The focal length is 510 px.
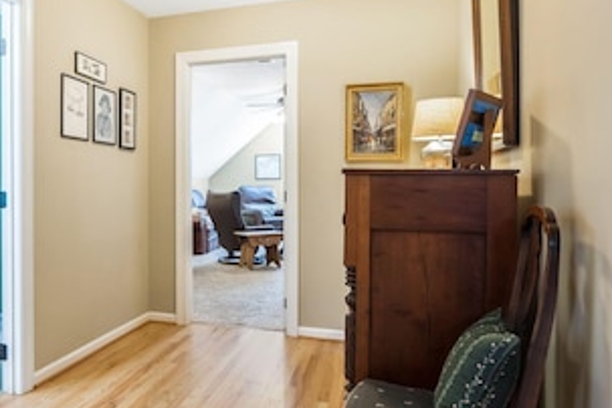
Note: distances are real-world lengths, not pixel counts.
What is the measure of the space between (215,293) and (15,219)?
293 centimetres

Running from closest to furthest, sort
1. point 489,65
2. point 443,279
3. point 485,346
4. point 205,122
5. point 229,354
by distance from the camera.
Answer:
point 485,346 < point 443,279 < point 489,65 < point 229,354 < point 205,122

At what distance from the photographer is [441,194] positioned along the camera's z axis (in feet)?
6.06

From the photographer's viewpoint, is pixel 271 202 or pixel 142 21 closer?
pixel 142 21

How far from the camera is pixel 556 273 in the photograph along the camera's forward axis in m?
1.40

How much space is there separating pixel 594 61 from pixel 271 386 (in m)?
2.21

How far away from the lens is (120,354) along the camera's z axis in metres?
3.23

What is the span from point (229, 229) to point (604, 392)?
20.1ft

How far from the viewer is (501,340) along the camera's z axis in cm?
144

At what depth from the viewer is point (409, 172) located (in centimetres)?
182

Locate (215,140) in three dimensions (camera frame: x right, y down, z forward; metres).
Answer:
(-1.53, -1.03, 8.01)

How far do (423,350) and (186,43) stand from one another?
3048 millimetres

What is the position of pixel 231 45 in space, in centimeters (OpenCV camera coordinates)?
(-62, -125, 391)

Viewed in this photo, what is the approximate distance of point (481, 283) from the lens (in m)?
1.87

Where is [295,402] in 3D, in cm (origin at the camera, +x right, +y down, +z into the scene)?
(-10, 103, 274)

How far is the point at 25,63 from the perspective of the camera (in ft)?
7.98

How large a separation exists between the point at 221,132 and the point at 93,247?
495 centimetres

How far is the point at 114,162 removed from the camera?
347cm

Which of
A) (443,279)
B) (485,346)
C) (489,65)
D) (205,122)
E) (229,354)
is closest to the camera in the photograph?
(485,346)

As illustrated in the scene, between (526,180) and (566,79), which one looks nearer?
(566,79)

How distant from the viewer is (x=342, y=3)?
12.5 ft

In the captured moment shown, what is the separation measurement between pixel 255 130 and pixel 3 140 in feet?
22.2
